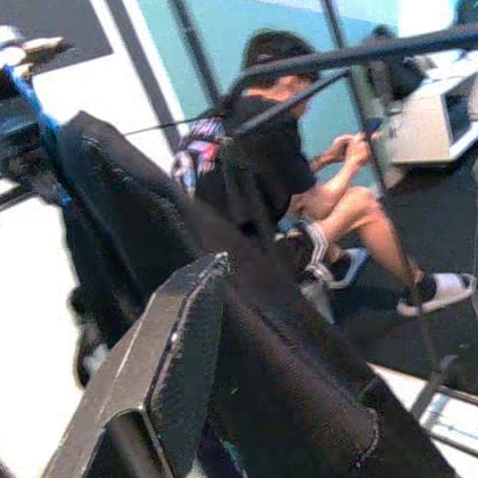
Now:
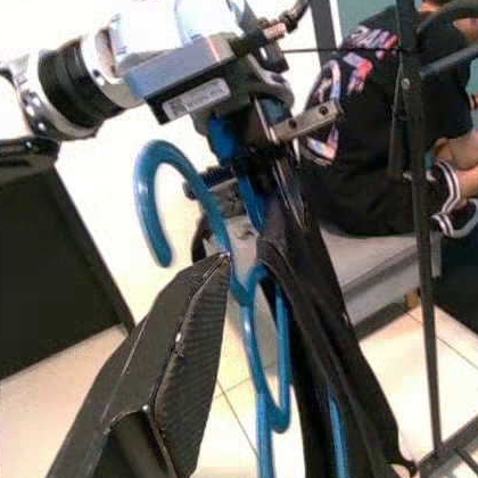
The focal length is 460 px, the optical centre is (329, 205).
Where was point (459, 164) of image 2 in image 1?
[317, 215]
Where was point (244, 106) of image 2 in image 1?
moved
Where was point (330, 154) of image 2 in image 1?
hidden
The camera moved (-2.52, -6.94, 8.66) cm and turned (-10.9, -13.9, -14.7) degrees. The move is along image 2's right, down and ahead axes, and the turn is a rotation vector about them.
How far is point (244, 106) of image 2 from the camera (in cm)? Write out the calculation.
Same point in image 1: it moved, so can't triangulate
Estimated depth ~ 27.1 cm
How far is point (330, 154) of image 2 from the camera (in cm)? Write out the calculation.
Same point in image 1: hidden, so can't triangulate
Estimated depth ~ 99.8 cm
